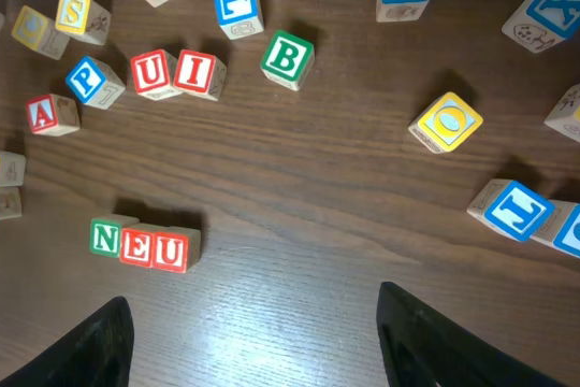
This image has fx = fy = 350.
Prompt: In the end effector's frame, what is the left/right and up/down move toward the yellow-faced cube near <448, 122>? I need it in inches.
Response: The move is 5.3 inches to the right and 0.7 inches up.

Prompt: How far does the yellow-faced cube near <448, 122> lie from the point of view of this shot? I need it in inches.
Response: Approximately 9.0 inches.

